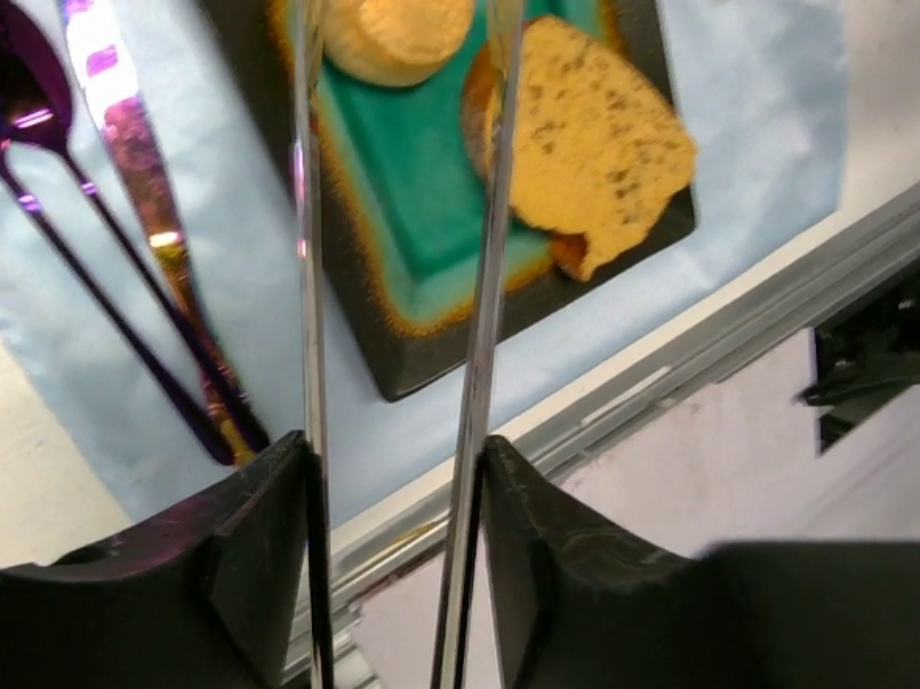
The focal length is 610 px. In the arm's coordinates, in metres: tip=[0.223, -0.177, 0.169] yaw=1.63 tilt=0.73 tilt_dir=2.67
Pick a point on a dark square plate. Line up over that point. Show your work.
Dark square plate: pixel (404, 194)
Spot straight below the gripper: (271, 331)
Offset right in the picture ≈ 0.064 m
Offset up in the picture ≈ 0.062 m
Picture right, in the arm's axes = (cos(yaw), sin(yaw)) = (cos(1.63), sin(1.63)) = (-0.059, 0.998)
Picture up, in the arm's axes = (-sin(yaw), cos(yaw)) = (-0.998, -0.059)
Move = offset right * picture right + offset up * picture up = 0.064 * (-0.059, 0.998) + 0.062 * (-0.998, -0.059) = (-0.066, 0.060) m
New position = tip + move = (0.223, -0.177) + (-0.066, 0.060) = (0.157, -0.117) m
Distance to move = sqrt((-0.066)^2 + 0.060^2) = 0.089 m
Lined up before moving (within 0.02 m)? 0.089 >= 0.02, so no
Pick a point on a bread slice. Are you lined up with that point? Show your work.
Bread slice: pixel (387, 42)
Spot straight below the gripper: (271, 331)
Offset right in the picture ≈ 0.041 m
Offset up in the picture ≈ 0.117 m
Picture right, in the arm's axes = (cos(yaw), sin(yaw)) = (cos(1.63), sin(1.63)) = (-0.059, 0.998)
Picture up, in the arm's axes = (-sin(yaw), cos(yaw)) = (-0.998, -0.059)
Move = offset right * picture right + offset up * picture up = 0.041 * (-0.059, 0.998) + 0.117 * (-0.998, -0.059) = (-0.119, 0.034) m
New position = tip + move = (0.223, -0.177) + (-0.119, 0.034) = (0.104, -0.143) m
Distance to move = sqrt((-0.119)^2 + 0.034^2) = 0.124 m
Lined up (within 0.02 m)? 0.124 >= 0.02, so no
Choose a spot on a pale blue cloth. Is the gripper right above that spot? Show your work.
Pale blue cloth: pixel (759, 65)
Spot straight below the gripper: (271, 331)
Offset right in the picture ≈ 0.290 m
Offset up in the picture ≈ 0.137 m
Picture right, in the arm's axes = (cos(yaw), sin(yaw)) = (cos(1.63), sin(1.63)) = (-0.059, 0.998)
Picture up, in the arm's axes = (-sin(yaw), cos(yaw)) = (-0.998, -0.059)
Move = offset right * picture right + offset up * picture up = 0.290 * (-0.059, 0.998) + 0.137 * (-0.998, -0.059) = (-0.154, 0.281) m
New position = tip + move = (0.223, -0.177) + (-0.154, 0.281) = (0.069, 0.104) m
Distance to move = sqrt((-0.154)^2 + 0.281^2) = 0.320 m
Lined up (within 0.02 m)? 0.320 >= 0.02, so no
